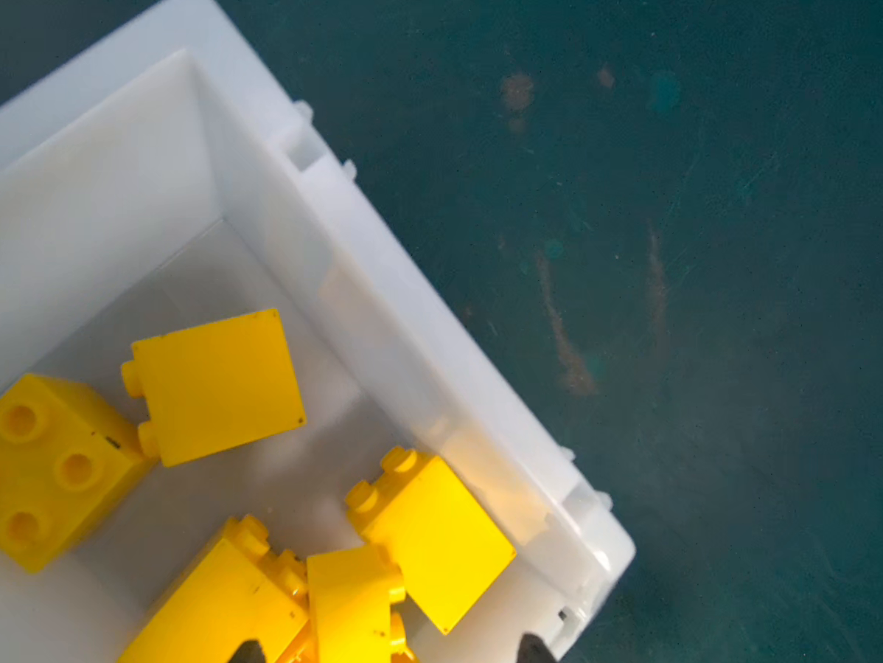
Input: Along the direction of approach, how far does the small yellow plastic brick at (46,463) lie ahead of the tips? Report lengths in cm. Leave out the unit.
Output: 3.4
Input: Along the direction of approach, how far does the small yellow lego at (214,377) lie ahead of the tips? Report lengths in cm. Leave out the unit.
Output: 5.3
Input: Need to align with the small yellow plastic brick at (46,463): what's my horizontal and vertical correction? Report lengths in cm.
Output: 7.9 to the left, 1.6 up
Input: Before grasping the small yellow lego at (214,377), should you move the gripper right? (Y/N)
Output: N
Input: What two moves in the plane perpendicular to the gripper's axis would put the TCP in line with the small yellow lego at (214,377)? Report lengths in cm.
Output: 4.4 to the left, 2.6 up
